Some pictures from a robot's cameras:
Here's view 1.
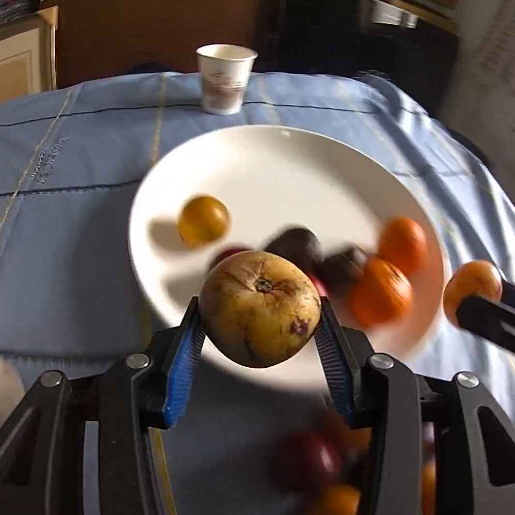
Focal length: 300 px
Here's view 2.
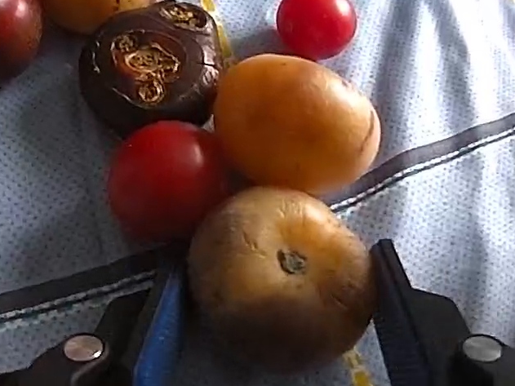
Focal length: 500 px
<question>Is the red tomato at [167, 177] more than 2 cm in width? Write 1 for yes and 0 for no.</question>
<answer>1</answer>
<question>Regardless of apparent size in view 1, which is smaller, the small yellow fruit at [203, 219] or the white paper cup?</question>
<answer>small yellow fruit</answer>
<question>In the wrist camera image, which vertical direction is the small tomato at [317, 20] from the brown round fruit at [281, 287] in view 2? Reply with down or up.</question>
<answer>up</answer>
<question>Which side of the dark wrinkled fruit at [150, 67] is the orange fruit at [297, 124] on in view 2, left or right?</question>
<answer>right</answer>
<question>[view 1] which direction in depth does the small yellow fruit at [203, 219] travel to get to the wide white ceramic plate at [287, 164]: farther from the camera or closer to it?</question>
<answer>farther</answer>
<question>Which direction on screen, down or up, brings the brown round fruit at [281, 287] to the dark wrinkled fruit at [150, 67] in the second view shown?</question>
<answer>up</answer>
